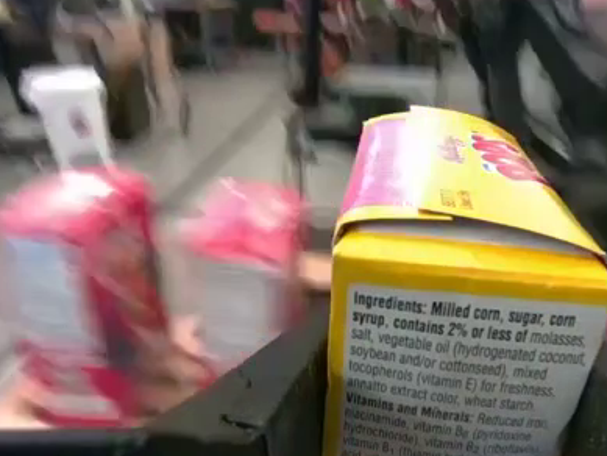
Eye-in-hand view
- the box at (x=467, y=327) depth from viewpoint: 0.2 feet
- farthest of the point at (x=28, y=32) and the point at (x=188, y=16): The point at (x=188, y=16)
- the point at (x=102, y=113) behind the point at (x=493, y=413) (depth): 11.9 feet
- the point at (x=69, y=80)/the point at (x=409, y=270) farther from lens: The point at (x=69, y=80)
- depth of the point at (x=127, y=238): 0.9 feet
